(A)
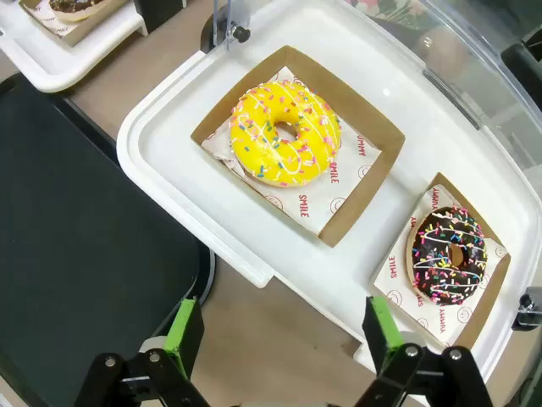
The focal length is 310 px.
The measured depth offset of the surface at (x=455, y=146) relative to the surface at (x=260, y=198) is 0.044m.
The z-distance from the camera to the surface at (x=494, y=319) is 0.275m.
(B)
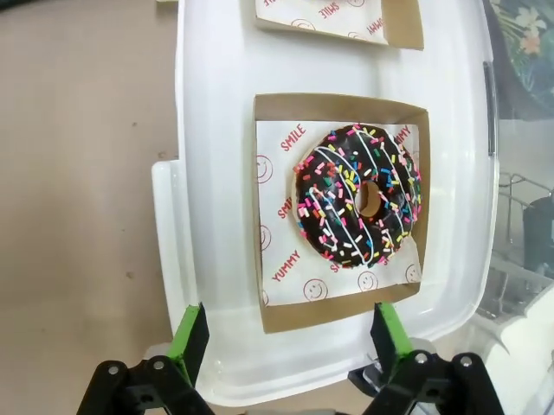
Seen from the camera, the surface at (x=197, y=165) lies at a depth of 0.186m.
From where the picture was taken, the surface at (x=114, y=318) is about 0.195m away.
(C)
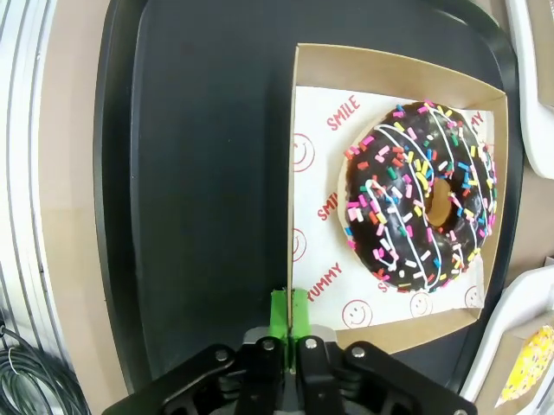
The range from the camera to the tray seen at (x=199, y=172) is 0.149m.
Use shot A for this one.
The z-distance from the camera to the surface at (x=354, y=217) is 0.251m.
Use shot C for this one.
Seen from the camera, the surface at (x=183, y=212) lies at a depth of 0.152m.
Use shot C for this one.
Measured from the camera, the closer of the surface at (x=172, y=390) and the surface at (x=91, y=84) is the surface at (x=172, y=390).
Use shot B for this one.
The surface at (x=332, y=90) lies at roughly 0.207m from the camera.
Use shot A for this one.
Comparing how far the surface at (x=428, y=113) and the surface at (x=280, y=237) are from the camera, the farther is the surface at (x=428, y=113).
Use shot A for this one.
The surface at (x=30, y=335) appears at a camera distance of 0.215m.
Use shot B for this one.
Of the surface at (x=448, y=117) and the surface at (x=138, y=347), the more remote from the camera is the surface at (x=448, y=117).
